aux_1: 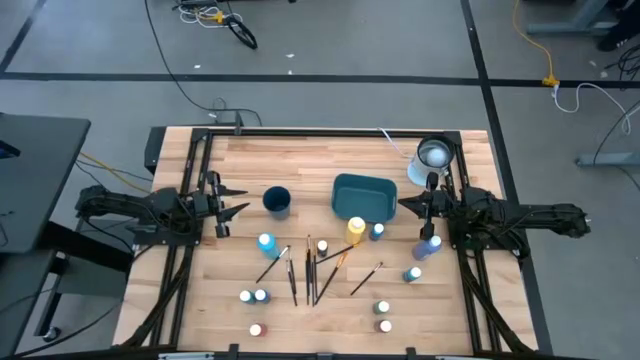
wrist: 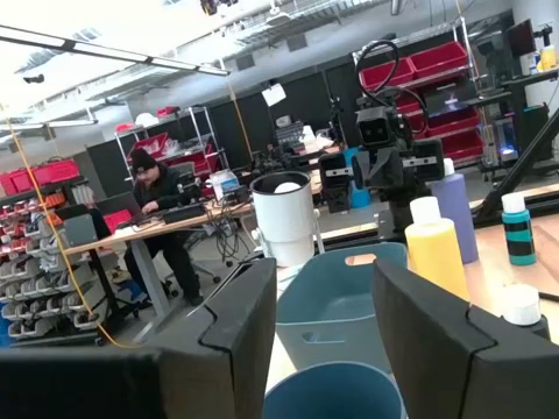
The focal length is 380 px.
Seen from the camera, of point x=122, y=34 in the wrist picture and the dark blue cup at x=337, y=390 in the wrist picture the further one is point x=122, y=34 in the wrist picture.
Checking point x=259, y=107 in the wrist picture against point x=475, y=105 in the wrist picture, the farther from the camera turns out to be point x=259, y=107 in the wrist picture.
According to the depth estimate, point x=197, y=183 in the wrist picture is 284 cm from the camera.
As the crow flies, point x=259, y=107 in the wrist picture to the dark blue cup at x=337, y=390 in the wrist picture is 465 cm.
